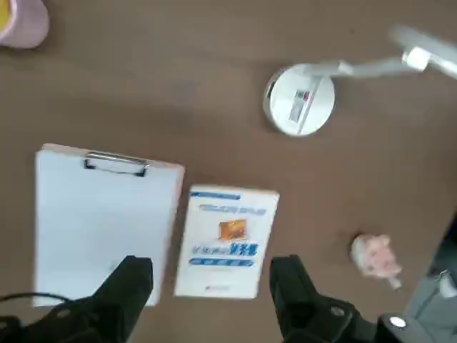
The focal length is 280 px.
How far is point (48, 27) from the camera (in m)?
0.38
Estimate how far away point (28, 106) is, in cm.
40.4
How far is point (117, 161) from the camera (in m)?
0.45
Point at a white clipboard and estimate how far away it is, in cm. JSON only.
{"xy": [107, 206], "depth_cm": 47.5}
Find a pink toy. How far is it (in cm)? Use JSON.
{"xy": [373, 257], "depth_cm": 57.6}
